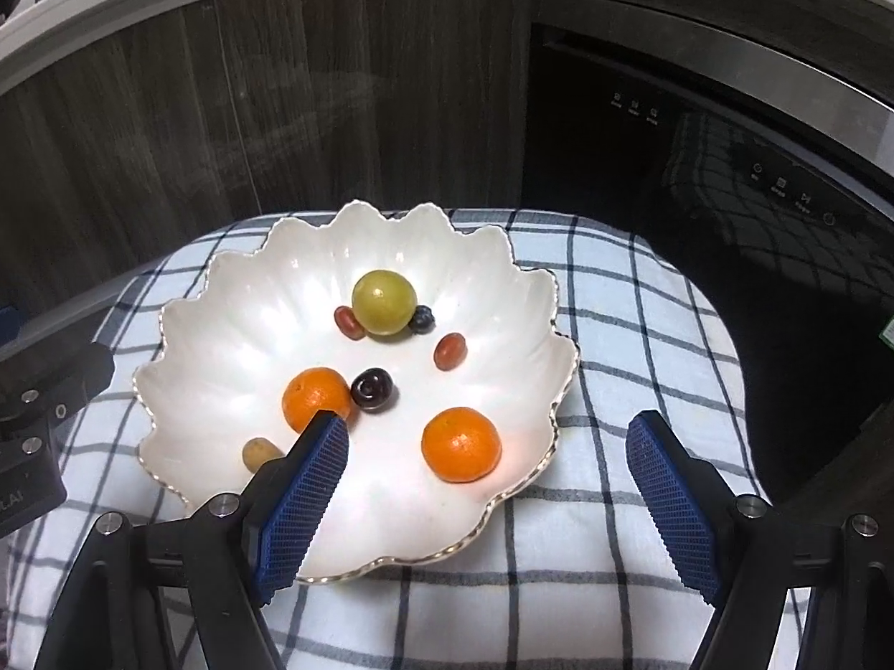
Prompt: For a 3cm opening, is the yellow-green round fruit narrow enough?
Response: No.

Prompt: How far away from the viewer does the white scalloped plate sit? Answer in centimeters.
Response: It's roughly 29.3cm from the lens.

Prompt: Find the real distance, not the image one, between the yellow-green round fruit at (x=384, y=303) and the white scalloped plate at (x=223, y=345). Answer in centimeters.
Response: Estimated: 13.3cm.

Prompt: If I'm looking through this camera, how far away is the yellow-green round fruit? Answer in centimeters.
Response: 30.4cm from the camera.

